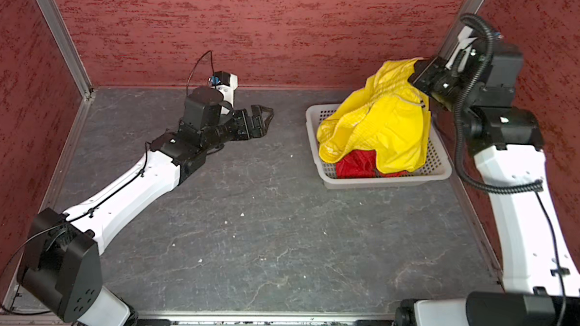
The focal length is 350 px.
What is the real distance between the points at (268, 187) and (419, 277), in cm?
42.5
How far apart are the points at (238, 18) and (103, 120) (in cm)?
54.7
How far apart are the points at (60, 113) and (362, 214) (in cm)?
95.0
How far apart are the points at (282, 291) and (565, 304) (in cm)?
54.6
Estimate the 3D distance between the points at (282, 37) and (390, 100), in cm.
43.4
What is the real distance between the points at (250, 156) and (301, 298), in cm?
40.8
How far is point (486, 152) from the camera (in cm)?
48.2
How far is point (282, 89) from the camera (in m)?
1.256
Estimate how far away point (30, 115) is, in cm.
94.7
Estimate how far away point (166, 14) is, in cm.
104.2
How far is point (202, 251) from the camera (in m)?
0.880
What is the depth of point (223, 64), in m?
1.190
